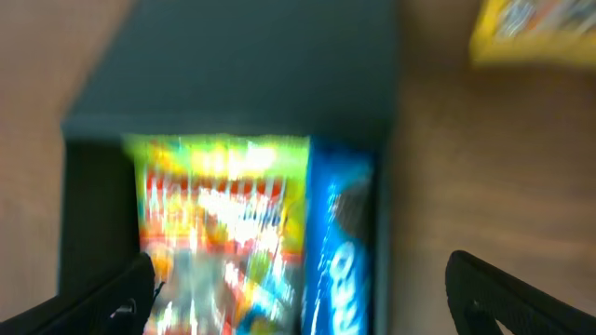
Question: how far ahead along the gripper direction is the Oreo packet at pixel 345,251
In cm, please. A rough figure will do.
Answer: around 7 centimeters

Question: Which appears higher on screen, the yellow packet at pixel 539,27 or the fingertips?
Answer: the yellow packet at pixel 539,27

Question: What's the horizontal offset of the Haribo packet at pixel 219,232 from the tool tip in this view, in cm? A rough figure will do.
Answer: 6 centimeters left

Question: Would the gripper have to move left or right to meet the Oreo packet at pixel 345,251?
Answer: right

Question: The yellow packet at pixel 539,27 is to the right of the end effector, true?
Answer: yes

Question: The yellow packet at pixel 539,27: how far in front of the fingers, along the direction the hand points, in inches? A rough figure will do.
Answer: around 5 inches

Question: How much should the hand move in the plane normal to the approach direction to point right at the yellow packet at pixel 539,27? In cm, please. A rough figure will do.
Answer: 15 centimeters right, 7 centimeters up

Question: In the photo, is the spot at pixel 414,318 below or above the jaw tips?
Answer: below

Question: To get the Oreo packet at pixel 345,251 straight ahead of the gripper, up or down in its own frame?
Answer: down

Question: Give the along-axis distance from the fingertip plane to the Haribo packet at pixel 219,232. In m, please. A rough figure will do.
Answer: around 0.11 meters

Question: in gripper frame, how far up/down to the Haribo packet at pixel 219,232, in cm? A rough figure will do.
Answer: 7 centimeters down

